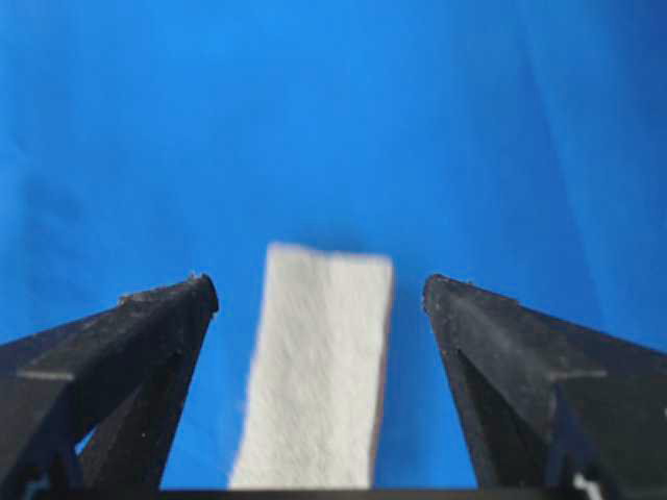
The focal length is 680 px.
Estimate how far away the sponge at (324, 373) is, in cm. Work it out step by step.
Real span ≈ 5.5 cm
Edge pixels: (251, 365), (383, 380)
Apparent span = √((383 - 251)² + (380 - 365)²) = 133 px
Distance from the camera = focal length · real span / apparent span = 680 · 5.5 / 133 = 28.1 cm
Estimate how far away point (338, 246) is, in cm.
32.2
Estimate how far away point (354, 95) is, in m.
0.347
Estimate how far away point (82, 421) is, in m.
0.086
